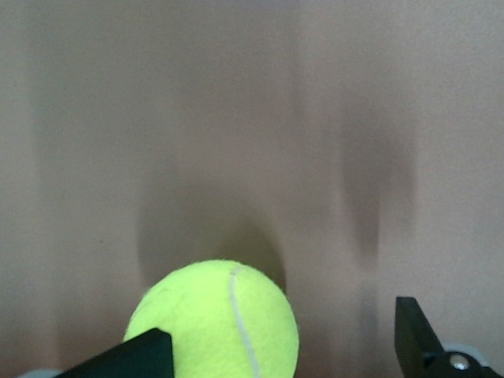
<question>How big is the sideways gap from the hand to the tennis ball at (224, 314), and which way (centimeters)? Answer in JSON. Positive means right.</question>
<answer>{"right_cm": -1.9}</answer>
